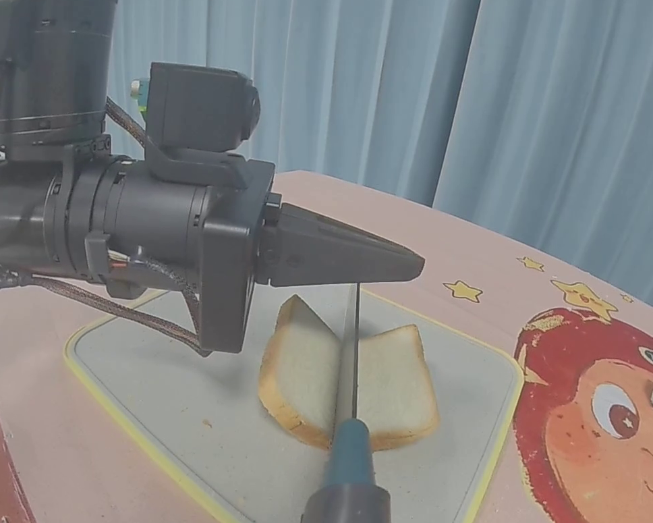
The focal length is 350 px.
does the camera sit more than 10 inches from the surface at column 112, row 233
no
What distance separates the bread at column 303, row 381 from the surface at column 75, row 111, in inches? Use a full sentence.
Between the bread at column 303, row 381 and the surface at column 75, row 111, the distance is 5.9 inches.
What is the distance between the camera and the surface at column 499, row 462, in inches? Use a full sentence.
The surface at column 499, row 462 sits 5.7 inches from the camera.
